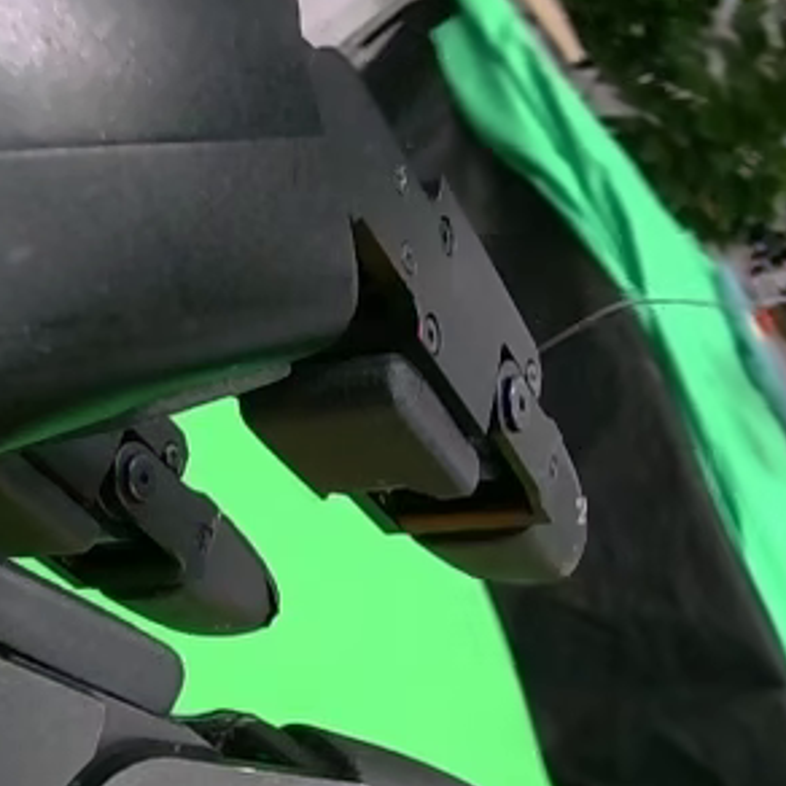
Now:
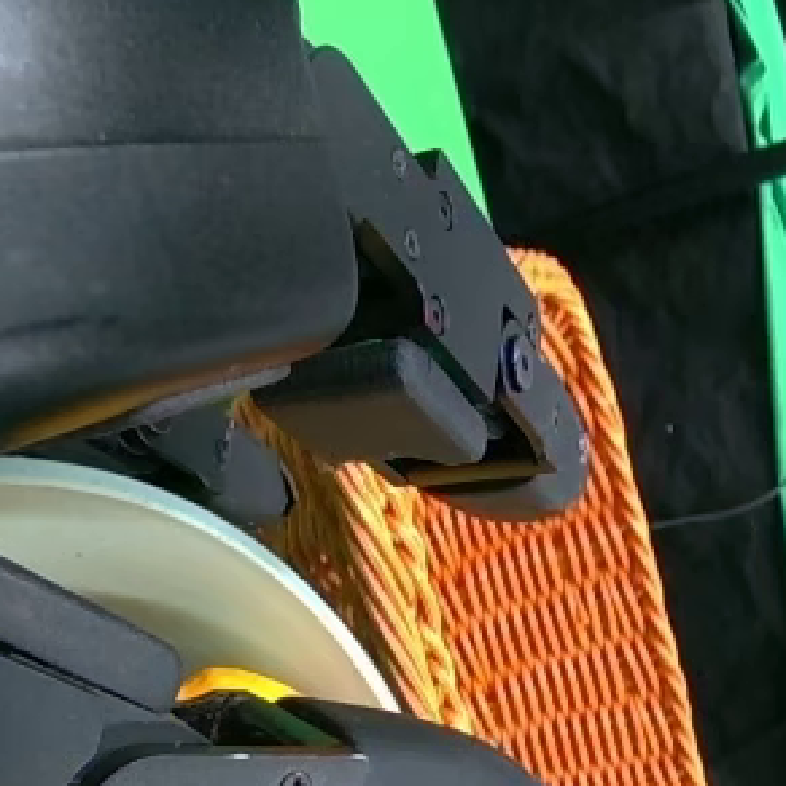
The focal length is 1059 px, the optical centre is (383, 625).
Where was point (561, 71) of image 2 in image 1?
[653, 746]
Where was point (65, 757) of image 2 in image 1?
moved
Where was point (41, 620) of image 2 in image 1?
moved
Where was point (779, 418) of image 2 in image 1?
out of view
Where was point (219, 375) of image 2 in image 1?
on the gripper
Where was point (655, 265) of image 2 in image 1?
out of view
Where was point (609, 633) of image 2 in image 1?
out of view
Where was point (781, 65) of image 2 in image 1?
out of view
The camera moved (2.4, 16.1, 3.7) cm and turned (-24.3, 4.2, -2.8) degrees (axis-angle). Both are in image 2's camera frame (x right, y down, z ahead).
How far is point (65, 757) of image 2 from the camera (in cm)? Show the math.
Same point in image 1: it moved, so can't triangulate
Depth by eye ≈ 9.3 cm
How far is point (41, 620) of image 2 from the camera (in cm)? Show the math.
Same point in image 1: it moved, so can't triangulate
Depth by eye ≈ 9.4 cm
